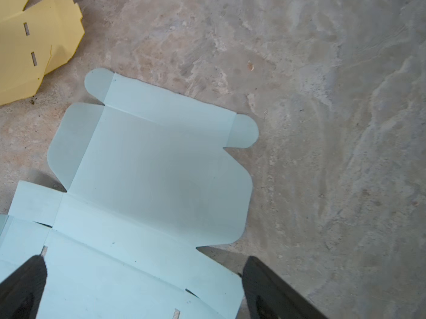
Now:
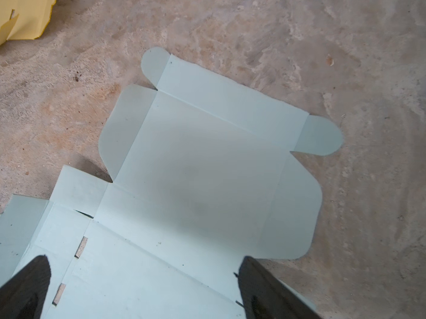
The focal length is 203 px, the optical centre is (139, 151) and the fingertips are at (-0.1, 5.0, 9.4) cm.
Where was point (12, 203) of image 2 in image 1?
out of view
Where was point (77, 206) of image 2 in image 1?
[35, 217]
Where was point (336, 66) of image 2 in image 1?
[256, 70]
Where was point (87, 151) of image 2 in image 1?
[44, 166]
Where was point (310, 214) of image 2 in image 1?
[241, 200]
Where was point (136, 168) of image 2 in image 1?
[87, 176]
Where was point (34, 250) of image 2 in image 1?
out of view
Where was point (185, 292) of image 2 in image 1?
[139, 287]
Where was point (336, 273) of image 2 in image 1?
[272, 252]
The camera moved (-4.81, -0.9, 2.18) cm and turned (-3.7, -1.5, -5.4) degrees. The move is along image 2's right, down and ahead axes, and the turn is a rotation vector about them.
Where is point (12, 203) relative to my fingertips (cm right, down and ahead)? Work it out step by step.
Same point in image 1: out of view, so can't triangulate
Estimated depth ~ 16.6 cm
Right of the camera ~ -10.4 cm
Down from the camera ~ 3.9 cm
Offset = (right, down, depth) - fingertips = (-10.4, 3.9, 16.6) - (-0.1, 5.0, 9.4) = (-10.3, -1.1, 7.2) cm
Between the fingers? no
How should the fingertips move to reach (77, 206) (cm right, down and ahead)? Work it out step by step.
Same point in image 1: (35, 217)
Lens distortion: small
Without the rotation = (35, 217) rotated by (3.7, 1.5, 5.4) degrees = (38, 193)
Disparity in x = 38 - 77 = -39 px
Pixels from centre = 38 - 139 = -101 px
Depth = (focal length * move right - pixels from centre * move ahead) / disparity = (203 * (-4.81) - (-101) * 2.18) / (-39) = (-976.43 - (-220.18)) / (-39) = -756.25 / (-39) = 19.4 cm
Right of the camera ~ -6.0 cm
Down from the camera ~ 4.8 cm
Offset = (right, down, depth) - fingertips = (-6.0, 4.8, 19.4) - (-0.1, 5.0, 9.4) = (-5.9, -0.2, 10.0) cm
Between the fingers? no
